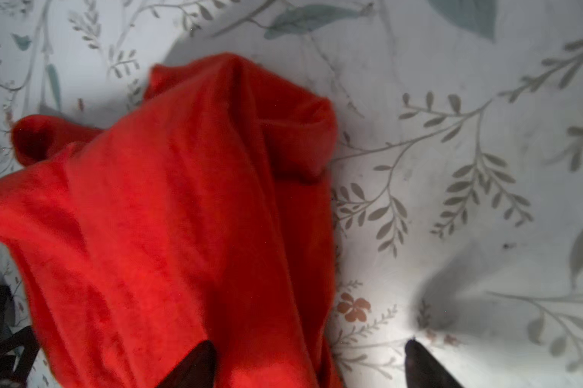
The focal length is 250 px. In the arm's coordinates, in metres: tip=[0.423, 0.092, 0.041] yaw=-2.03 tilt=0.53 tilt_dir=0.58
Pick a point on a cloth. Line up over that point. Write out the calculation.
Cloth: pixel (160, 221)
Going straight down, the gripper lands at: (307, 355)
Offset right in the picture ≈ -0.052 m
Offset up in the picture ≈ 0.046 m
Picture right, in the arm's axes = (cos(yaw), sin(yaw)) = (cos(-2.03), sin(-2.03)) = (-0.443, -0.896)
Picture up, in the arm's axes = (-sin(yaw), cos(yaw)) = (0.896, -0.443)
Move = offset right × picture right + offset up × picture up = -0.052 × (-0.443, -0.896) + 0.046 × (0.896, -0.443) = (0.064, 0.026) m
New position = tip + move = (0.423, 0.092) + (0.064, 0.026) = (0.487, 0.118) m
Length of the move = √(0.064² + 0.026²) = 0.069 m
Lined up before moving (within 0.02 m)? 0.069 ≥ 0.02, so no
